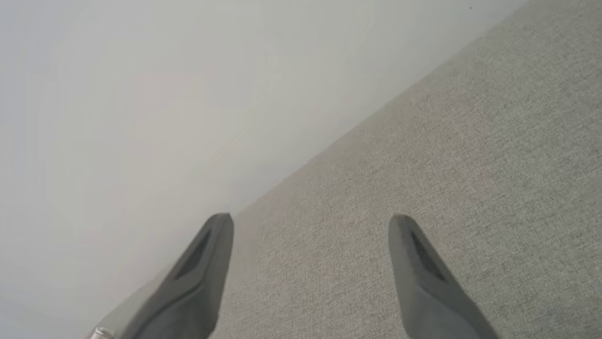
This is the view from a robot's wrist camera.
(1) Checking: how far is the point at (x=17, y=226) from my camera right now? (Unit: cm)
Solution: 73.6 centimetres
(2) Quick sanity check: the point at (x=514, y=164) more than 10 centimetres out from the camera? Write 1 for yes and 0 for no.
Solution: 1
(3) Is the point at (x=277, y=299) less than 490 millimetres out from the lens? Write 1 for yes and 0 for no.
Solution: 1
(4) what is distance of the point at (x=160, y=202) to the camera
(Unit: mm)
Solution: 692 millimetres
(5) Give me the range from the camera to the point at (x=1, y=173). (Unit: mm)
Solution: 661 millimetres
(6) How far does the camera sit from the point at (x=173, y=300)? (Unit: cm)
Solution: 8.0 centimetres
